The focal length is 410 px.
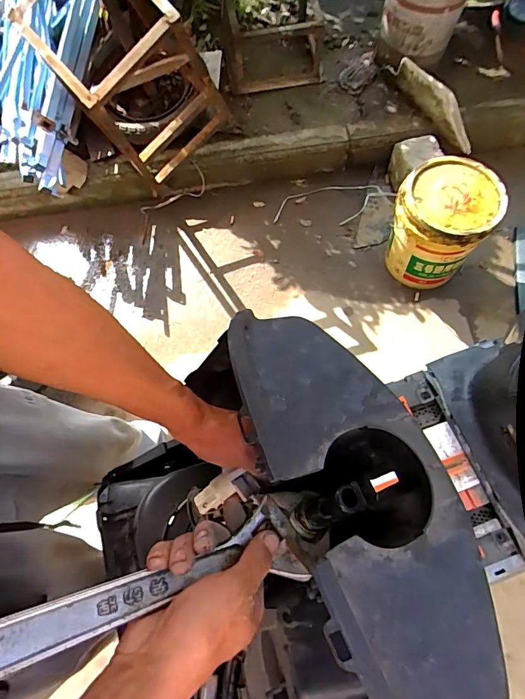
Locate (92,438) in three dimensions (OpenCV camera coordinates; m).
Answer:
(-0.282, 0.148, 0.688)

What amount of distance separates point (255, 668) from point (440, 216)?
3.688ft

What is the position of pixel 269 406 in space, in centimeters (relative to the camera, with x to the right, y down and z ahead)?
(0.5, 4.3, 31.2)

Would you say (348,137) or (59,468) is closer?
(59,468)

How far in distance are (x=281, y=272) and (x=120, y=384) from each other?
1218 mm

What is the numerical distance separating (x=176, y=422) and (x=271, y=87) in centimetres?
162.5

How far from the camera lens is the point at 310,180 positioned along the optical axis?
5.359 ft

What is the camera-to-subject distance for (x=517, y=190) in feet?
5.071

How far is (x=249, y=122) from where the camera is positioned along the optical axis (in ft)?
5.212

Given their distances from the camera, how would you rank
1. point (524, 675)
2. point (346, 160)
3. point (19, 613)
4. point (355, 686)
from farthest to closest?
point (346, 160), point (524, 675), point (355, 686), point (19, 613)

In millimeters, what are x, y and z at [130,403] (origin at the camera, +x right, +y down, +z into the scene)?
(-125, 51, 393)

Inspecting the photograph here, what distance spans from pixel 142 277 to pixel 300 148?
0.767 metres

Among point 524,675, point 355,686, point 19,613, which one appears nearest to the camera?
point 19,613

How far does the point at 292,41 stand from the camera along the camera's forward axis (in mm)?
1564

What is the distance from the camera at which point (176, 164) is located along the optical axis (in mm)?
1590

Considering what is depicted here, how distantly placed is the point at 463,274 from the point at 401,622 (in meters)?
1.442

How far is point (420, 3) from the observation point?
128.9 centimetres

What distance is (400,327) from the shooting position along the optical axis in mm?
1406

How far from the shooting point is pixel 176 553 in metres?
0.303

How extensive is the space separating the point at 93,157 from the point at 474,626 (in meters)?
1.862

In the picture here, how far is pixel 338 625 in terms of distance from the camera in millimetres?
224

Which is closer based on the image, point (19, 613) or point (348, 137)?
point (19, 613)

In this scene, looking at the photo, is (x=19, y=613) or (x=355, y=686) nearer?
(x=19, y=613)
